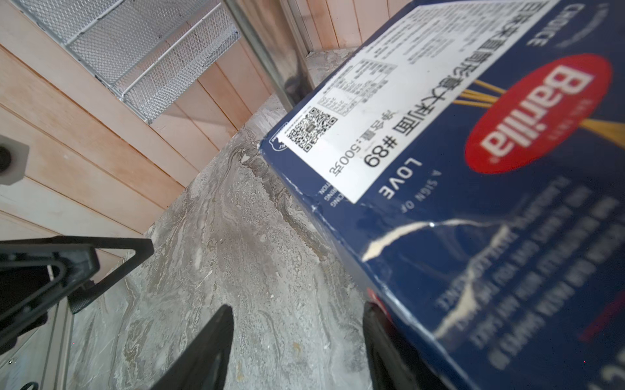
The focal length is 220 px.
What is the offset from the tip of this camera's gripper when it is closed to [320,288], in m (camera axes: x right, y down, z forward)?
(0.019, 0.036, 0.115)

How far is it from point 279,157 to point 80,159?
481mm

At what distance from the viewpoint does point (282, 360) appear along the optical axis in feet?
0.632

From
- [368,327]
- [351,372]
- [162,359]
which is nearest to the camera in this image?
[368,327]

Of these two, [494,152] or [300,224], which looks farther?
[300,224]

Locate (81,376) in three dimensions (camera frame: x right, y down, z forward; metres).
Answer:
(-0.304, 0.241, 0.304)

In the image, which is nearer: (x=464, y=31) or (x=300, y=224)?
(x=464, y=31)

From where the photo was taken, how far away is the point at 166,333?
273 millimetres

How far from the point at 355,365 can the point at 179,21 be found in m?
0.532

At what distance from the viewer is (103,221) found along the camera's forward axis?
45.4cm

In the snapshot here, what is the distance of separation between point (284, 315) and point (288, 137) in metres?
0.165

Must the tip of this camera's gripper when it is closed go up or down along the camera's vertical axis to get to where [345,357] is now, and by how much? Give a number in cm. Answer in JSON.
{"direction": "down", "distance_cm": 7.0}

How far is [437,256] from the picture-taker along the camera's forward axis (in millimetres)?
61

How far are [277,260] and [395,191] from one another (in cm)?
19.8

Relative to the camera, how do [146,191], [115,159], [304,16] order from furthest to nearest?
[304,16] > [146,191] > [115,159]

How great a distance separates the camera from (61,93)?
361 mm

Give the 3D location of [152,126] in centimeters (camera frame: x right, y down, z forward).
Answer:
(-30.5, -12.6, 45.2)

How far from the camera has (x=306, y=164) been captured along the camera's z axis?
0.111m

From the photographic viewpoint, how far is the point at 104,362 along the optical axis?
0.981ft

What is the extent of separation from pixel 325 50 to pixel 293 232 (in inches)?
17.13

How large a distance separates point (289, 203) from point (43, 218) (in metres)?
0.465

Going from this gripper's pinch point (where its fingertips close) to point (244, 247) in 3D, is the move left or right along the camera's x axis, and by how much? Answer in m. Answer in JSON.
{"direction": "left", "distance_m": 0.074}

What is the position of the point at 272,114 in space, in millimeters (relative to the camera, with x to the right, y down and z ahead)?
(-57, -149, 451)

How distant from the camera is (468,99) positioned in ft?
0.274

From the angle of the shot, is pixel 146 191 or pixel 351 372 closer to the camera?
pixel 351 372

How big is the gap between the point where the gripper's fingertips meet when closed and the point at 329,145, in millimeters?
76

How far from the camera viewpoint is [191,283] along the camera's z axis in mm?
301
